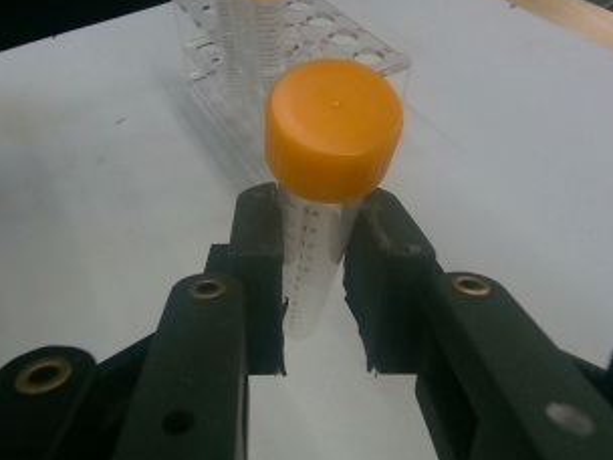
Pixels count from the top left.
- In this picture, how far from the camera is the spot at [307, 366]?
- I'd say 20.6 centimeters.
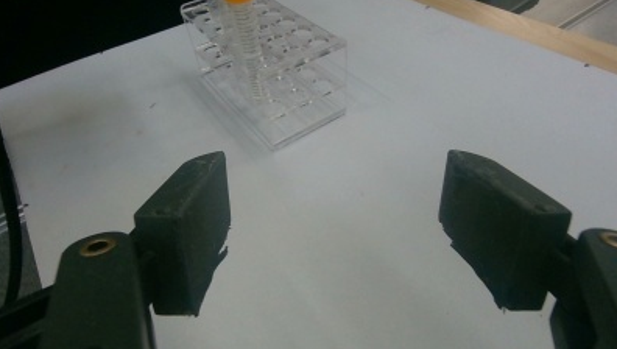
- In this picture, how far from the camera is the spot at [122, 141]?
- I'd say 31.1 centimeters.
